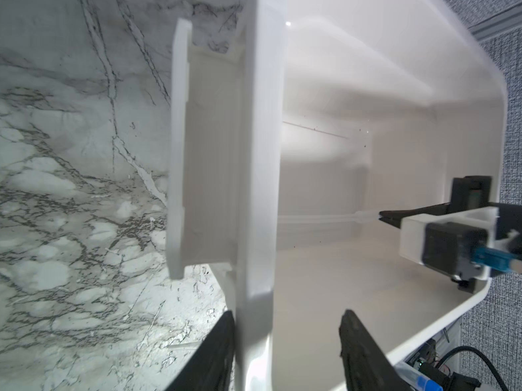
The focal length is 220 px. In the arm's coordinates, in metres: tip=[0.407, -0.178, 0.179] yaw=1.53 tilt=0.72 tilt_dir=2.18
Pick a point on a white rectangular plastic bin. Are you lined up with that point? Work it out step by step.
White rectangular plastic bin: pixel (382, 63)
Going straight down, the gripper lands at: (190, 241)
Error right in the image ~ 0.139 m
Error up in the image ~ 0.160 m
Image right, in the arm's axes = (cos(yaw), sin(yaw)) = (cos(1.53), sin(1.53)) = (0.041, 0.999)
Image up, in the arm's axes = (-sin(yaw), cos(yaw)) = (-0.999, 0.041)
Move = error right * image right + error up * image up = 0.139 * (0.041, 0.999) + 0.160 * (-0.999, 0.041) = (-0.154, 0.145) m
Goal = tip + move = (0.407, -0.178) + (-0.154, 0.145) = (0.253, -0.033) m
Length of the move = sqrt((-0.154)**2 + 0.145**2) = 0.212 m
Lined up (within 0.02 m)? 0.212 >= 0.02, so no
